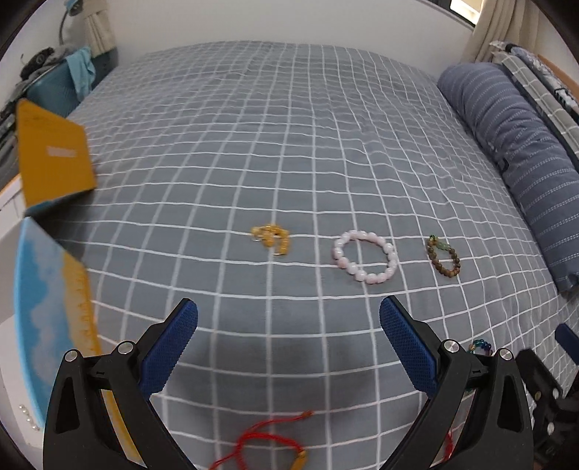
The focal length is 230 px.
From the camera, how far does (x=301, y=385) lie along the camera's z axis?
0.165 m

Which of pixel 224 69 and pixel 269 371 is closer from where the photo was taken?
pixel 269 371

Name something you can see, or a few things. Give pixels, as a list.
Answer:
- brown bead bracelet [443,256]
- pink bead bracelet [365,261]
- yellow box [54,159]
- yellow bracelet [271,239]

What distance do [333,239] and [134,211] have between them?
0.860 feet

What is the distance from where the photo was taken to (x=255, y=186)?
0.977 feet

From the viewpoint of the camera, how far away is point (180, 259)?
224mm

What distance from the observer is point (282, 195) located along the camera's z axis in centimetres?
29.1

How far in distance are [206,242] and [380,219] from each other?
21.8 centimetres

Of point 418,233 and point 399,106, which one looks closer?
point 418,233

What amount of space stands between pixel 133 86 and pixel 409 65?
44.31 inches

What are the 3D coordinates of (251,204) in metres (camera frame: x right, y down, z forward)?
(-0.047, -0.038, 0.278)

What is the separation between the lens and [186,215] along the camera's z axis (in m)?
0.258

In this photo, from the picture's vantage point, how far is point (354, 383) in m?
0.169

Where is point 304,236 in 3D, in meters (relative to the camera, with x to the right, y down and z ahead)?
(0.017, 0.001, 0.257)

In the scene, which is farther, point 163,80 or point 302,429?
point 163,80

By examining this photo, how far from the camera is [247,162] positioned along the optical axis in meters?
0.327

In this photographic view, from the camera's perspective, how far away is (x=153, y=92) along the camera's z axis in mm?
499

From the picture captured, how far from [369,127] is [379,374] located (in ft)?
1.521
